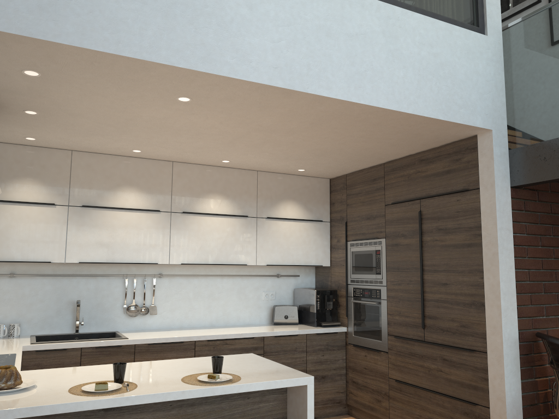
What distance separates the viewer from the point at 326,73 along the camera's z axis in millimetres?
2805

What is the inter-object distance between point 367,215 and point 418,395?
1648 millimetres

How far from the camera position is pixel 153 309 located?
456cm

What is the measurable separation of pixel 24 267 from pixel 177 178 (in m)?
1.49

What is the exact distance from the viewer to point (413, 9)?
3.22m

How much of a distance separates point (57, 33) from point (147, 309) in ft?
9.58

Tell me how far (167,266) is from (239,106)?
222 centimetres

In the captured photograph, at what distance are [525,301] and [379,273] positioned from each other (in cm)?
131

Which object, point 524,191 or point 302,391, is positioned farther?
point 524,191

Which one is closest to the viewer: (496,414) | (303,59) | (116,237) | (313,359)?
(303,59)

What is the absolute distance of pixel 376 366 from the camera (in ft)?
14.3

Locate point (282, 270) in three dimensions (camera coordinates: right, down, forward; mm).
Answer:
(32, 657, 5225)

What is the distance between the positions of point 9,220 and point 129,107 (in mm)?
1616

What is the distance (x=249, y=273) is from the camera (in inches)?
199

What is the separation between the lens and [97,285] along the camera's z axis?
4356mm

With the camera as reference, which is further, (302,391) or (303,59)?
(303,59)

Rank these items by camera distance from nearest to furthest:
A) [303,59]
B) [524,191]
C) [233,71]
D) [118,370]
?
[118,370] < [233,71] < [303,59] < [524,191]

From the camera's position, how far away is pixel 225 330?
450cm

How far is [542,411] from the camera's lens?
3337mm

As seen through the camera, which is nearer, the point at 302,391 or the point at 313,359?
the point at 302,391

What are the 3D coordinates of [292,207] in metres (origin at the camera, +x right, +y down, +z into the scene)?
(0.14, -0.02, 5.00)

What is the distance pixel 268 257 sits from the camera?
4811 mm

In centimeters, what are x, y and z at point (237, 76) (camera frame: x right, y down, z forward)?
(-22, -70, 254)
